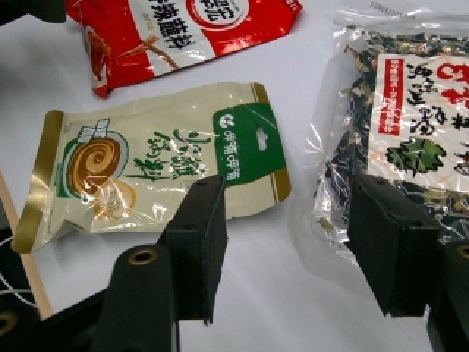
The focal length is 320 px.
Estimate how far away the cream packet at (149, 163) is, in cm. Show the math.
Actual span ≈ 17.7 cm
Opposite edges: (31, 183), (280, 141)
Apparent span = √((280 − 31)² + (183 − 141)²) = 253 px
Depth = focal length × actual span ÷ apparent span = 320 × 17.7 ÷ 253 = 22.4 cm
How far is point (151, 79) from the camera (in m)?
0.290
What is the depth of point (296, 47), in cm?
29.2
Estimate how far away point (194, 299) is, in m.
0.075
